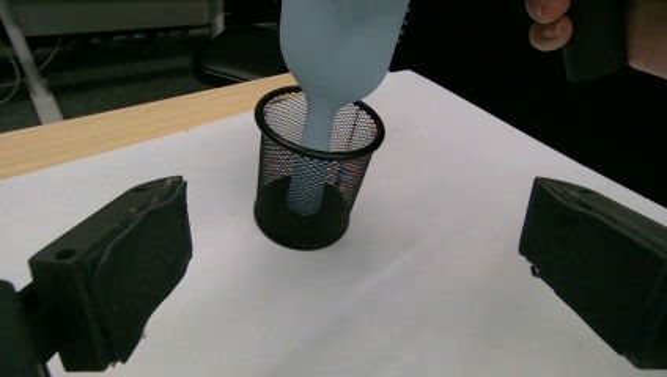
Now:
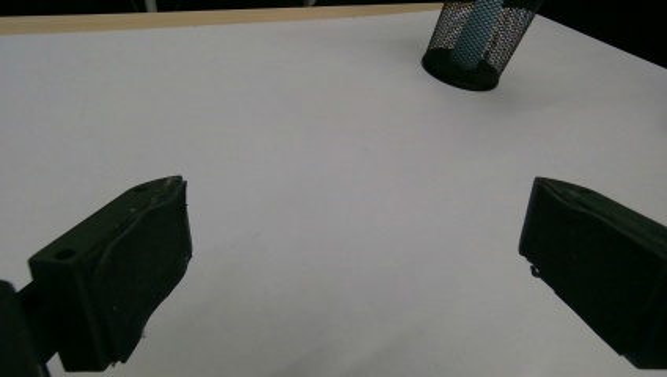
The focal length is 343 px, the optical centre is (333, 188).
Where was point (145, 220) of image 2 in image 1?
on the gripper
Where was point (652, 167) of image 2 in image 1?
[513, 342]
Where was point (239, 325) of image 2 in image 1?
out of view
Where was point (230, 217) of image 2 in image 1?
out of view
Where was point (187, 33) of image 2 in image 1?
out of view
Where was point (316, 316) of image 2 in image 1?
out of view
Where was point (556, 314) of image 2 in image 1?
out of view
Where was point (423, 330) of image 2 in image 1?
out of view
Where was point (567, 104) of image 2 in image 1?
[430, 240]
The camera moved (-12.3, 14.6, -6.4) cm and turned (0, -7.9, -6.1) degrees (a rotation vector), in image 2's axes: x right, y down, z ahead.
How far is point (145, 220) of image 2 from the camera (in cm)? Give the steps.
Same point in image 1: it moves with the camera, so can't triangulate
Depth ≈ 7.0 cm
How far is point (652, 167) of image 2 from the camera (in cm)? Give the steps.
Same point in image 1: (513, 342)
Lens distortion: small
With the camera's turn undone = (513, 342) rotated by (0, 7.9, 6.1) degrees = (559, 378)
Disparity in y = 378 − 167 = 211 px
Pixels from centre = 378 − 188 = 190 px
Depth = (focal length × move down − pixels from centre × move ahead) / disparity = (343 × 14.6 − 190 × (-6.4)) / 211 = (5007.8 − (-1216)) / 211 = 6223.8 / 211 = 29.5 cm
